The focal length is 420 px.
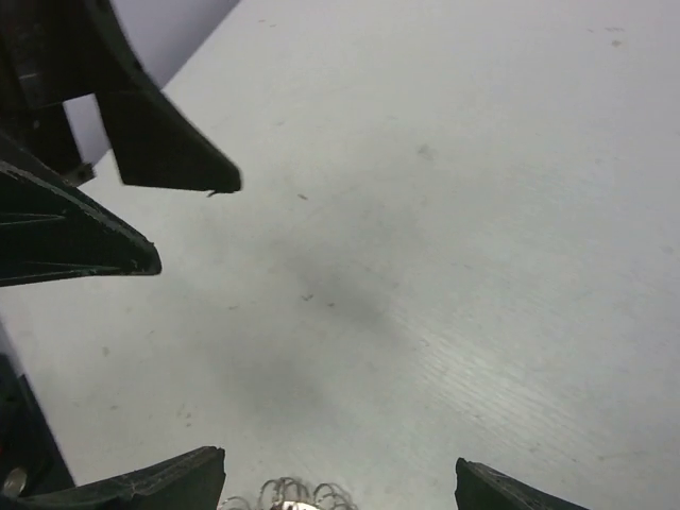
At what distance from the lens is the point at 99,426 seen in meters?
0.394

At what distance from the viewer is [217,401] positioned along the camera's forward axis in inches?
13.80

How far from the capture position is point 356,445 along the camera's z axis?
11.37 inches

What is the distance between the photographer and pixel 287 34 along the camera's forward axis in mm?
528

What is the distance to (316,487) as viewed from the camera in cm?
28.8

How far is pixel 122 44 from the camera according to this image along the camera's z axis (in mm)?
211

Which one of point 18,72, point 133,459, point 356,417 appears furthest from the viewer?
point 133,459

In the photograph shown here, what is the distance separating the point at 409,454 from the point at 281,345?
132mm

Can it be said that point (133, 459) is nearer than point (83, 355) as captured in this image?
Yes

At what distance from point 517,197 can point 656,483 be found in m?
0.192

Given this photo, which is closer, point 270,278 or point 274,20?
point 270,278

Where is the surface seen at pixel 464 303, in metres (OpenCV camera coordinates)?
(0.090, 0.036, 0.298)

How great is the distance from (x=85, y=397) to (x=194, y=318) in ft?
0.478

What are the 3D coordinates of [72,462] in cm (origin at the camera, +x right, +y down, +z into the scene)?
(-25.0, 19.7, 38.9)

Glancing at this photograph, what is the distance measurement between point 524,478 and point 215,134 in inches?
18.10

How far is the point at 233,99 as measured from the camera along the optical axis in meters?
0.521

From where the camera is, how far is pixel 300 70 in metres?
0.486

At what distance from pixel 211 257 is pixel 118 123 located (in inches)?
8.39

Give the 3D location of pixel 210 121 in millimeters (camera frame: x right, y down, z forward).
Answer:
(-159, -165, 521)

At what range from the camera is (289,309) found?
1.174 ft

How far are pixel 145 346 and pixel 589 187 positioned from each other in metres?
0.412

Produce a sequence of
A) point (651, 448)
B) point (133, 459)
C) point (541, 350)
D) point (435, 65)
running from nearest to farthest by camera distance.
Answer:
1. point (651, 448)
2. point (541, 350)
3. point (133, 459)
4. point (435, 65)

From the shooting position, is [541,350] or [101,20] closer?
[101,20]
